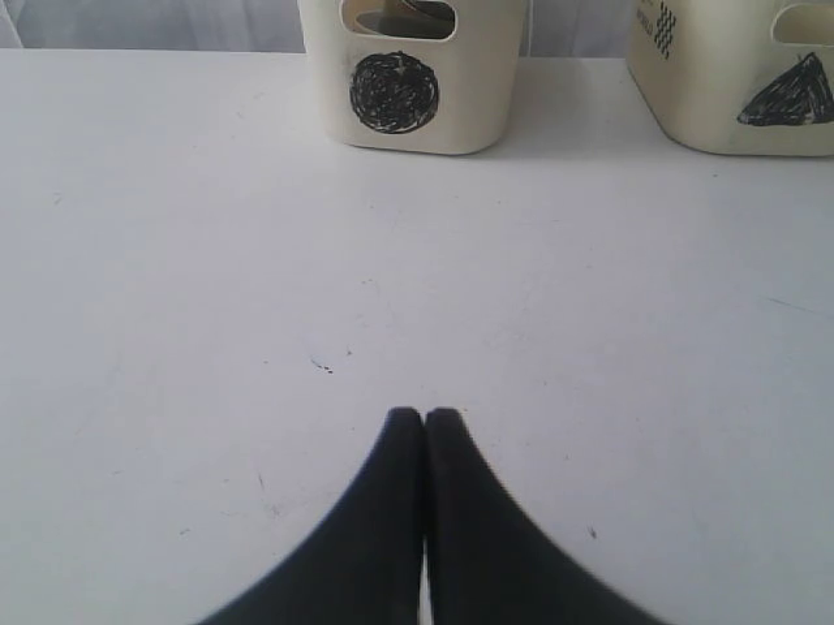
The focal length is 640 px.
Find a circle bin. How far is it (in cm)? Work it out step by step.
Pixel: (421, 85)
Endpoints: (314, 76), (514, 76)
Span in the image = 514 − 314 = 200 px
Actual span ≈ 14.8 cm
Distance = focal length × actual span / span in the image = 640 × 14.8 / 200 = 47.4 cm
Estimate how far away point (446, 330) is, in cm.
35.2
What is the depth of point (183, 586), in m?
0.24
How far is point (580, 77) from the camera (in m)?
0.64
